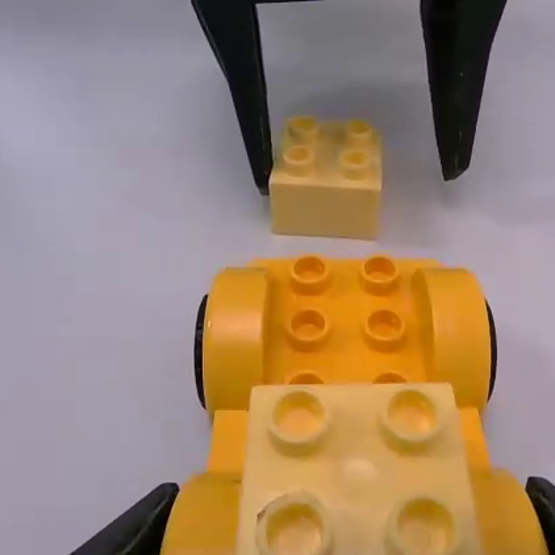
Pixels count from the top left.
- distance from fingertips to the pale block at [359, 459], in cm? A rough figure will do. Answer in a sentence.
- Distance from the claw tips to the pale block at [359, 459] is estimated at 3 centimetres.
